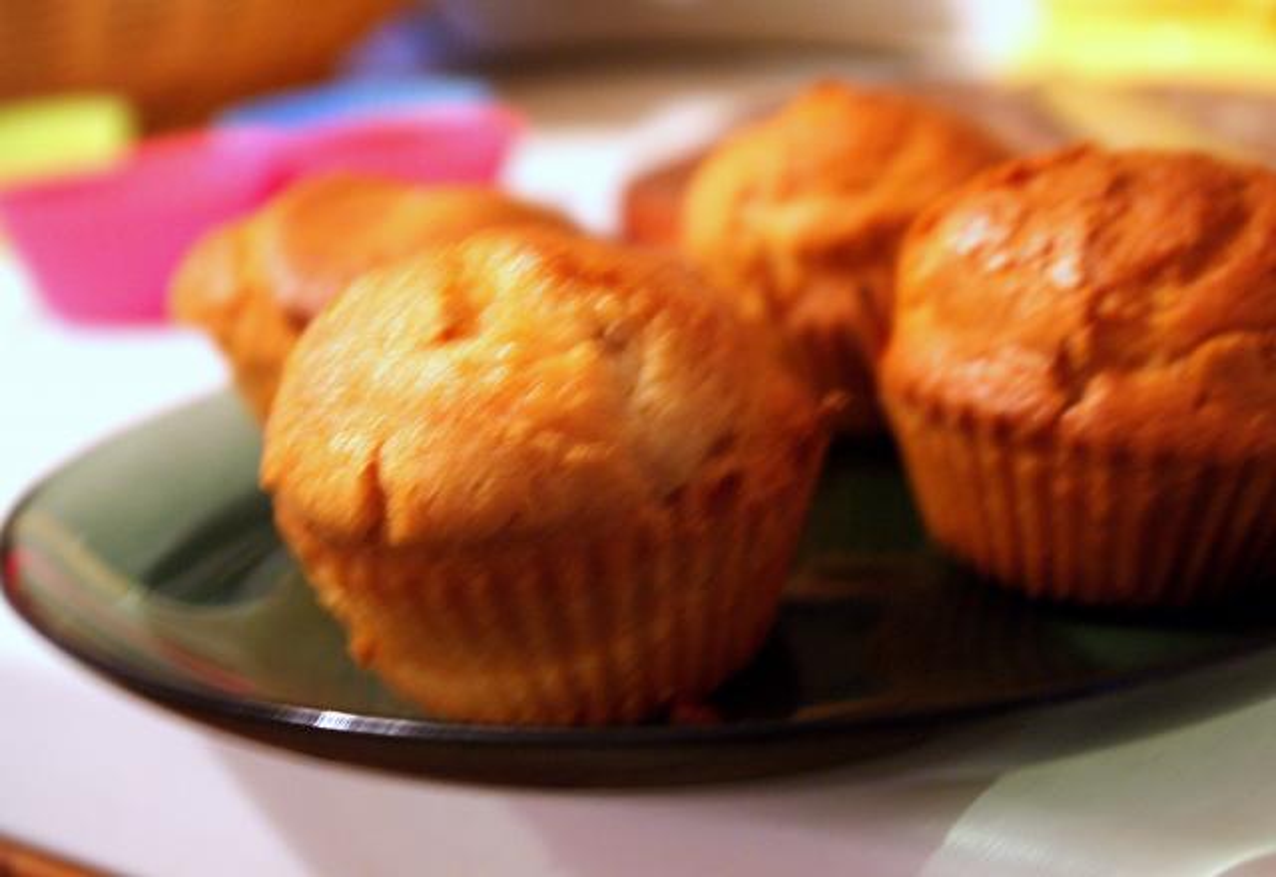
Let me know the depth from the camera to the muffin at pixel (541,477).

28.2 cm

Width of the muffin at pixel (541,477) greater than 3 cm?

yep

